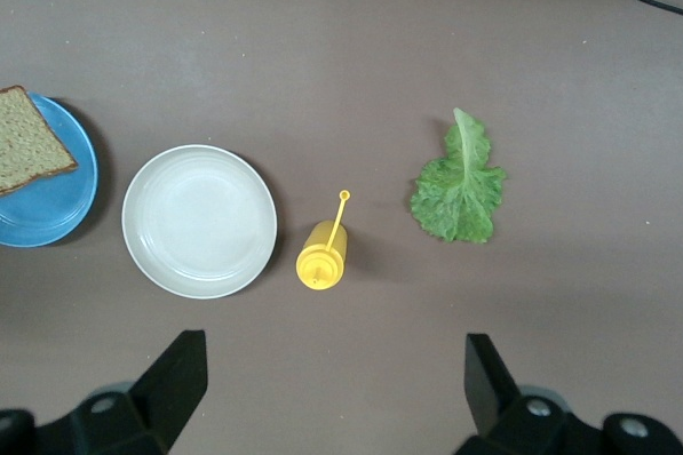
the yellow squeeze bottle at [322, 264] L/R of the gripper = left
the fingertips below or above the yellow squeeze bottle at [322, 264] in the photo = below
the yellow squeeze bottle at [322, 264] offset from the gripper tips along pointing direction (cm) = 26.5
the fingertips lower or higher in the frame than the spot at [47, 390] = higher
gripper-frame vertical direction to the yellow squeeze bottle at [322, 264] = down
